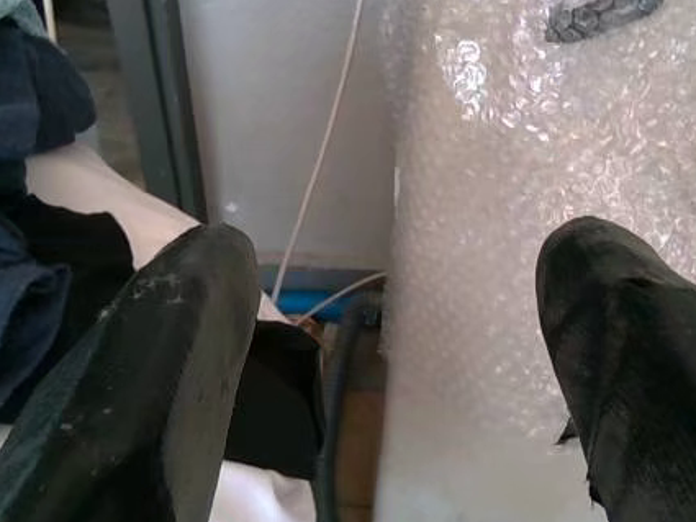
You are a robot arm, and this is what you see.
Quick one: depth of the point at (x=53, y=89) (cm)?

Roughly 40 centimeters.

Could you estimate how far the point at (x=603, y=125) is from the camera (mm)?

That's 326 millimeters.

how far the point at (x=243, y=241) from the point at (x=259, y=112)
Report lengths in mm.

934 millimeters or so.

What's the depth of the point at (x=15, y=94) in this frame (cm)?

I'd say 35 centimeters.

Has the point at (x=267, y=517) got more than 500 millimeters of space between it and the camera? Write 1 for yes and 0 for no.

0

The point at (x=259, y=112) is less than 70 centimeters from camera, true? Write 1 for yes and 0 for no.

0

